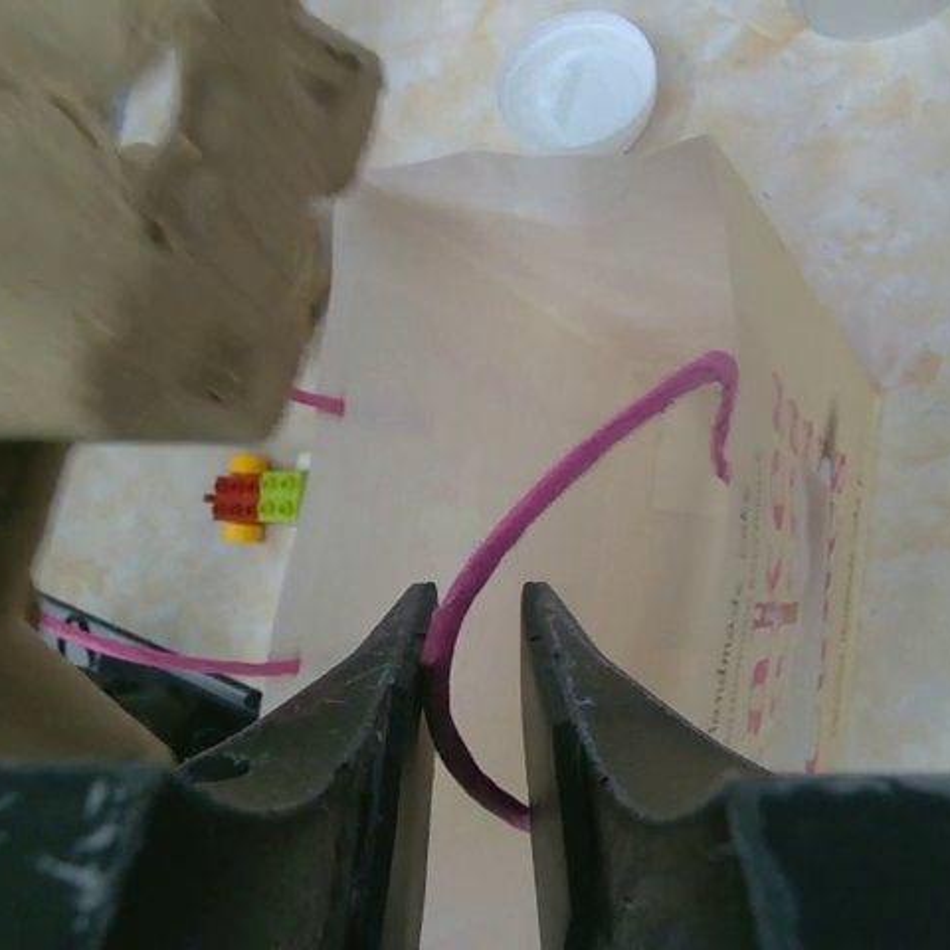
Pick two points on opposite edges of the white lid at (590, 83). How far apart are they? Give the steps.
True size ≈ 9.4 cm
Endpoints: (499, 83), (656, 83)
Size in the image = 656 − 499 = 157 px
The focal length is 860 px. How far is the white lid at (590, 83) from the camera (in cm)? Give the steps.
Distance = focal length × true size ÷ size in the image = 860 × 9.4 ÷ 157 = 51.5 cm
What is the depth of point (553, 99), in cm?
50.4
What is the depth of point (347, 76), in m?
0.115
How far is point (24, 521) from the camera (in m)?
0.132
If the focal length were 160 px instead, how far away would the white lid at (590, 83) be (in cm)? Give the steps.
Distance = focal length × true size ÷ size in the image = 160 × 9.4 ÷ 157 = 9.6 cm
